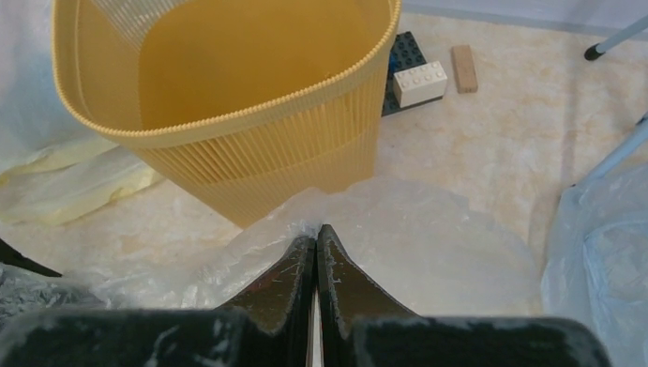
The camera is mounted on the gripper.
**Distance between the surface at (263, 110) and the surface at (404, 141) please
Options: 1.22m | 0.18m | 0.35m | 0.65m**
0.35m

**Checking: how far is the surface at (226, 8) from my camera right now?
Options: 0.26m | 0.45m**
0.45m

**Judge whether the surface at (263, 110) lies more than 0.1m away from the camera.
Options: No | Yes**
Yes

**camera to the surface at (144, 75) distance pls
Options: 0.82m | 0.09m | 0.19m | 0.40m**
0.40m

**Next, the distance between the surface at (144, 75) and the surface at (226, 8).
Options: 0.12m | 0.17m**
0.12m

